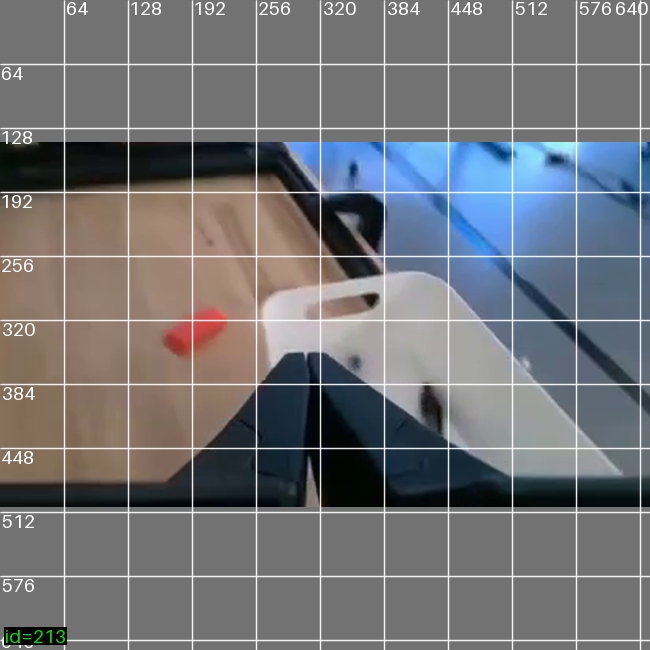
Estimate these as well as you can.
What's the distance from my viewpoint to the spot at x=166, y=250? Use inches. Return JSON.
{"answer_in": 18.1}
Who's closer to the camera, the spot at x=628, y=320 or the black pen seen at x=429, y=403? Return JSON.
{"answer": "black pen seen at x=429, y=403"}
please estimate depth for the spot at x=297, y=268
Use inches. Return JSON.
{"answer_in": 18.8}
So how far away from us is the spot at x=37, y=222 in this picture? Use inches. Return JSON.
{"answer_in": 17.7}
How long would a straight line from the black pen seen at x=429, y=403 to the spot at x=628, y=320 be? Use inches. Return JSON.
{"answer_in": 76.2}
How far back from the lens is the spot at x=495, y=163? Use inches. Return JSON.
{"answer_in": 112.5}
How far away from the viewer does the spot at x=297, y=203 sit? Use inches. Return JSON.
{"answer_in": 22.0}
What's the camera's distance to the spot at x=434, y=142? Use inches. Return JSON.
{"answer_in": 115.5}
